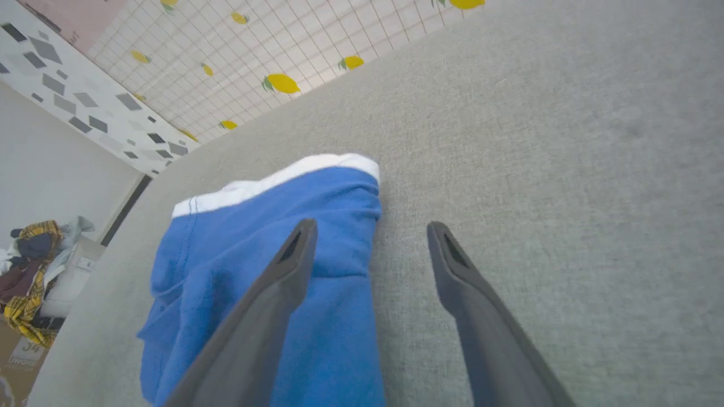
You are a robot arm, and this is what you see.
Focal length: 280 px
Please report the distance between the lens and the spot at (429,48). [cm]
27.2 centimeters.

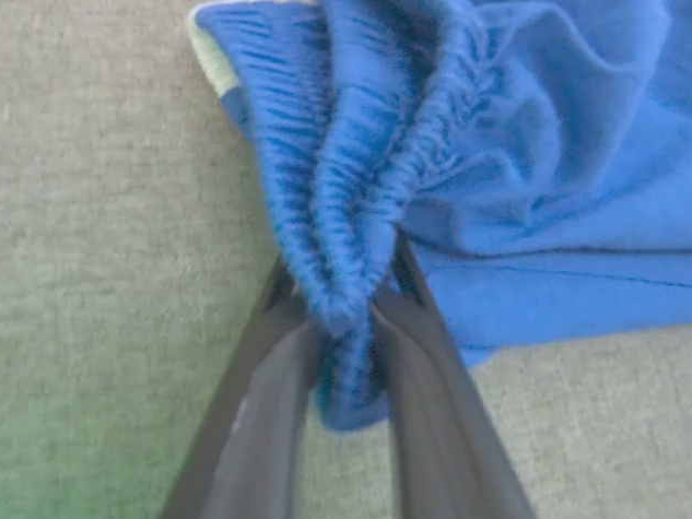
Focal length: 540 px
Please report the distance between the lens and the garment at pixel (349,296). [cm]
8.3 centimeters.

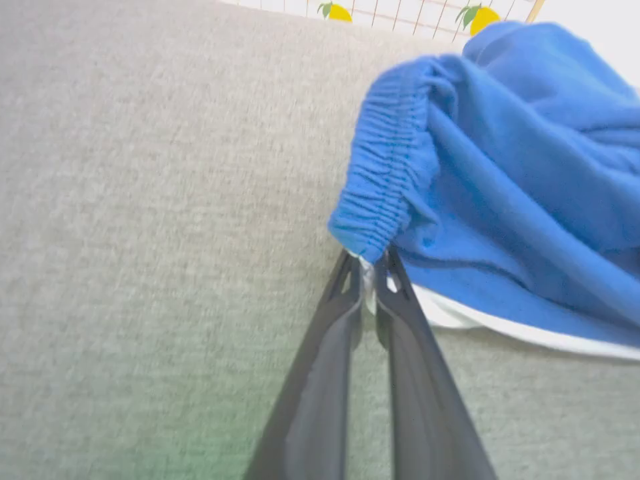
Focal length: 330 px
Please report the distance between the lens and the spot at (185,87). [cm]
18.5 centimeters.

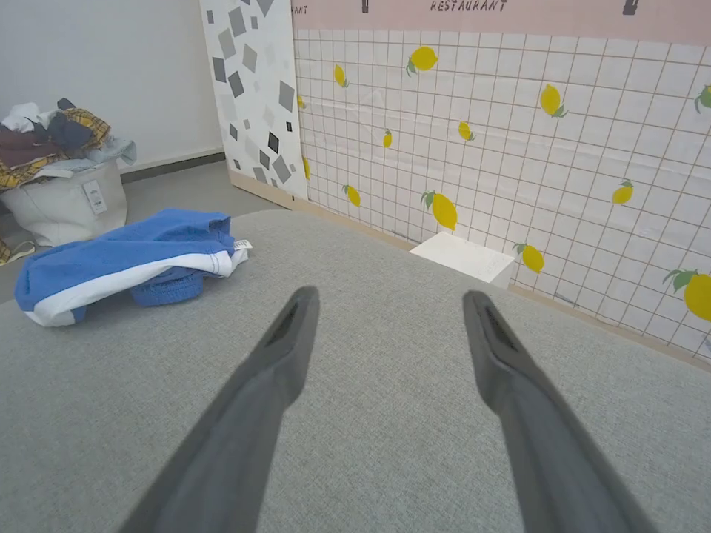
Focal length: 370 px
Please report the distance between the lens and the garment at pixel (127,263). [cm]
35.4 centimeters.

